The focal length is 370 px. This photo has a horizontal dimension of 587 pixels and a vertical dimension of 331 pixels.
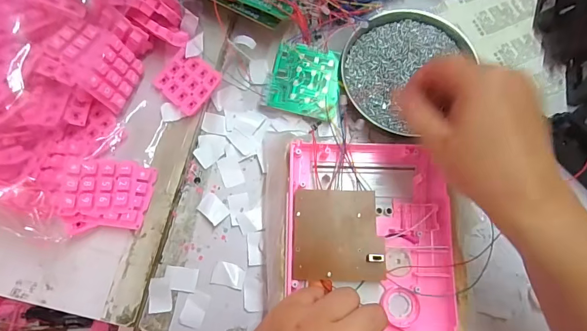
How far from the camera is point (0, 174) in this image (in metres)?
0.30

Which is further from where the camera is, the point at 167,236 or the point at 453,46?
the point at 453,46

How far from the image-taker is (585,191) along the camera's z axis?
0.36 metres

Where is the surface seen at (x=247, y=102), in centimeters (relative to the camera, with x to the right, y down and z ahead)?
(-4.7, -6.4, 37.4)

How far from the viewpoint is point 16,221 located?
0.969ft

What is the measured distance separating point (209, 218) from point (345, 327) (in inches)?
6.28

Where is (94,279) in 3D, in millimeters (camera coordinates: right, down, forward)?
(-174, 99, 320)

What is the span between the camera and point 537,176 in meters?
0.21

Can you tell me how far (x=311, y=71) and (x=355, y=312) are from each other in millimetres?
229

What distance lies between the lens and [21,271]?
325 millimetres

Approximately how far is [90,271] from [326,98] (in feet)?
0.88

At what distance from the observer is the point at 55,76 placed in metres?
0.32

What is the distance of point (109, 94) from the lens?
13.04 inches

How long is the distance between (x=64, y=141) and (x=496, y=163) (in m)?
0.35

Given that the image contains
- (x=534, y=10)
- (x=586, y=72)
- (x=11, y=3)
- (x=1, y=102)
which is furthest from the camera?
(x=534, y=10)

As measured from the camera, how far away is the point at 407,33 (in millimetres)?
379

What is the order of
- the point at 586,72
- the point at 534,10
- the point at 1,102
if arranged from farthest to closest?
1. the point at 534,10
2. the point at 586,72
3. the point at 1,102

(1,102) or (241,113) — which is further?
(241,113)

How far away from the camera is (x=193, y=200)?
0.35m

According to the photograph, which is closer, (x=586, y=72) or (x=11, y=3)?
(x=11, y=3)

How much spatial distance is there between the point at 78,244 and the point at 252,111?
202 millimetres

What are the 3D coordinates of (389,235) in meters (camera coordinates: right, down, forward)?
(0.081, 0.059, 0.309)

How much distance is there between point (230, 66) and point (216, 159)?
4.02 inches
